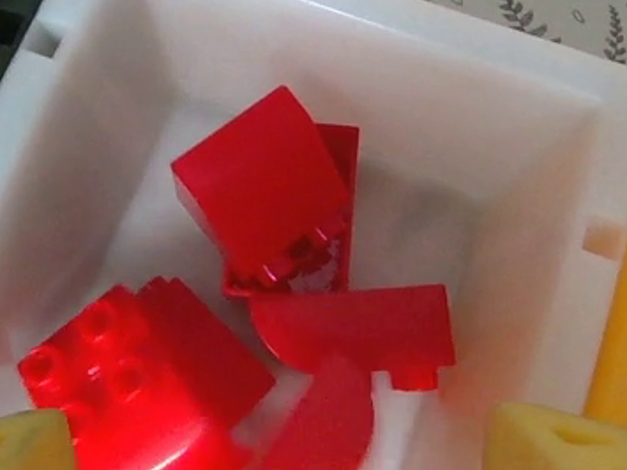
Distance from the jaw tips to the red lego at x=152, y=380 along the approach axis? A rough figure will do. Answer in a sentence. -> Along where the gripper points, the separation between its tips and the red lego at x=152, y=380 is 4 cm.
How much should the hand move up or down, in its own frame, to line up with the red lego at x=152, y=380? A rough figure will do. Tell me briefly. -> Move 3 cm down.
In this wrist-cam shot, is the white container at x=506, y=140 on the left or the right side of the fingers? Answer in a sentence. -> Aligning the TCP with the white container at x=506, y=140 requires a shift to the right.
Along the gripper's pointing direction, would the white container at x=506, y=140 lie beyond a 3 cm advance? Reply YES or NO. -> YES
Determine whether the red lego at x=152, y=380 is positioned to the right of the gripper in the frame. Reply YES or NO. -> NO
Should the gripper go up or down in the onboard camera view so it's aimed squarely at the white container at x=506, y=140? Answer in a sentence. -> For pointing at the white container at x=506, y=140, the required shift in the wrist image is up.
